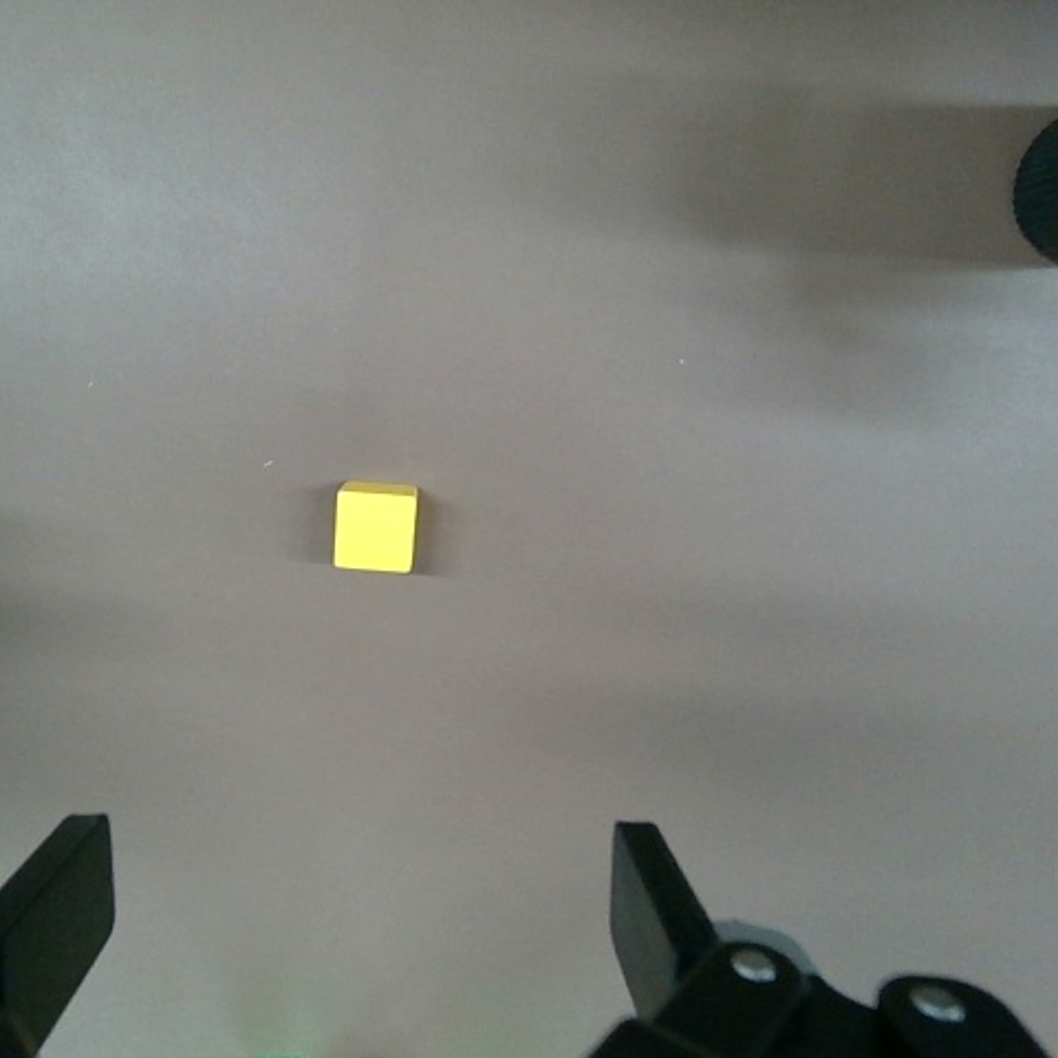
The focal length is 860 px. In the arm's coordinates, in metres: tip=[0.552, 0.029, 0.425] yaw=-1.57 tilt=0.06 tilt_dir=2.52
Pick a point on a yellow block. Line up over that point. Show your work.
Yellow block: pixel (373, 538)
Where the gripper would land: (428, 514)
Error right in the image: about -0.034 m
Error up in the image: about -0.009 m
Image right, in the arm's axes = (cos(yaw), sin(yaw)) = (cos(-1.57), sin(-1.57)) = (0.001, -1.000)
Image up, in the arm's axes = (-sin(yaw), cos(yaw)) = (1.000, 0.001)
Move = error right * image right + error up * image up = -0.034 * (0.001, -1.000) + (-0.009) * (1.000, 0.001) = (-0.009, 0.034) m
Target = tip + move = (0.552, 0.029) + (-0.009, 0.034) = (0.543, 0.063) m
Distance to move = sqrt((-0.009)^2 + 0.034^2) = 0.035 m
Already lined up (within 0.02 m)? 0.035 >= 0.02, so no
